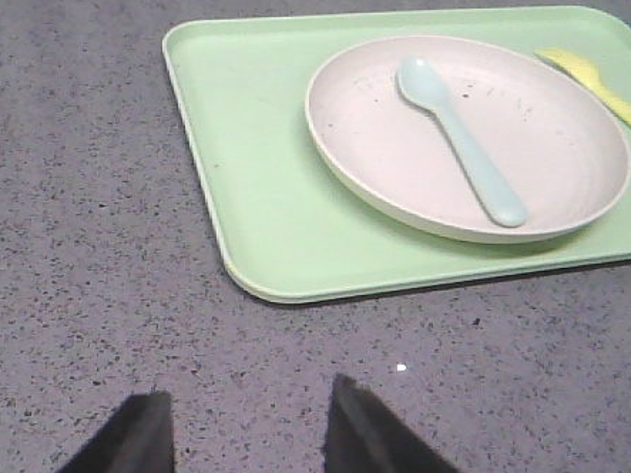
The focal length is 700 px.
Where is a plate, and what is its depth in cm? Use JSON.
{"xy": [553, 140], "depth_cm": 45.9}
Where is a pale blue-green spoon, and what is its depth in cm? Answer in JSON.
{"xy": [423, 87], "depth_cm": 47.6}
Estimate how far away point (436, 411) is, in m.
0.325
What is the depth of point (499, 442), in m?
0.317
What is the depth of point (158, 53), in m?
0.505
